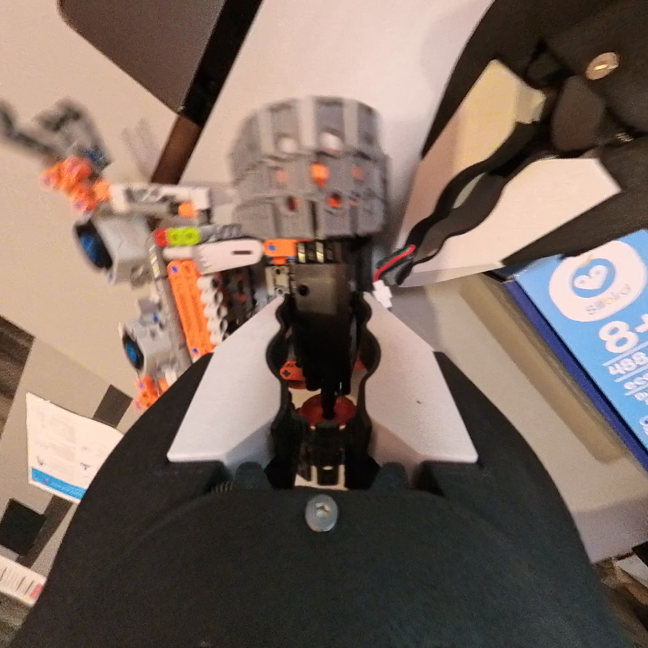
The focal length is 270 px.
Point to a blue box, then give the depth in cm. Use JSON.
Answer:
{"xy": [596, 315], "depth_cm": 15.9}

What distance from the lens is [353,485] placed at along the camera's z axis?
0.404ft

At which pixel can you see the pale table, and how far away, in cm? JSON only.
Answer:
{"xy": [491, 350], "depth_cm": 23.4}

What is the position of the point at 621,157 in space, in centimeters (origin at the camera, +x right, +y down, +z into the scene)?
(9.1, -5.1, 8.3)

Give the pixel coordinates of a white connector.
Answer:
[383, 296]

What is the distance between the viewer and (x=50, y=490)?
0.619 meters

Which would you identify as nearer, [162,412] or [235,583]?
[235,583]

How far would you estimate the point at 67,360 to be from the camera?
47.0 centimetres

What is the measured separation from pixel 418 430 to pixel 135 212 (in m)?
0.176

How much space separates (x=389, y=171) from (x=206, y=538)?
0.216 metres

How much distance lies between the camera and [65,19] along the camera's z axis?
182 millimetres

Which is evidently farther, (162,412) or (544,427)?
(544,427)

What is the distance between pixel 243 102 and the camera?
0.188m

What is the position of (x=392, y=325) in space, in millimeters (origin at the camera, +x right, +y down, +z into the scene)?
(27, 0, 106)

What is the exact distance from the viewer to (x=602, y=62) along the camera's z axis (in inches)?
3.06

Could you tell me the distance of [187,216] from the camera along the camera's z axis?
15.8cm

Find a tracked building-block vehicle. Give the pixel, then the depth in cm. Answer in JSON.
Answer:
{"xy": [273, 224], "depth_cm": 9.3}

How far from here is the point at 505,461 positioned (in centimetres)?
6.1

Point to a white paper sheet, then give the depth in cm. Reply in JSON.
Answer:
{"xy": [66, 452], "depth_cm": 56.1}

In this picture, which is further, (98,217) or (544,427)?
(544,427)

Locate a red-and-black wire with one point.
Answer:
(394, 261)

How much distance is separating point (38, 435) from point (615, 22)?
2.862ft

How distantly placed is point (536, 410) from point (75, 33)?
0.462 metres
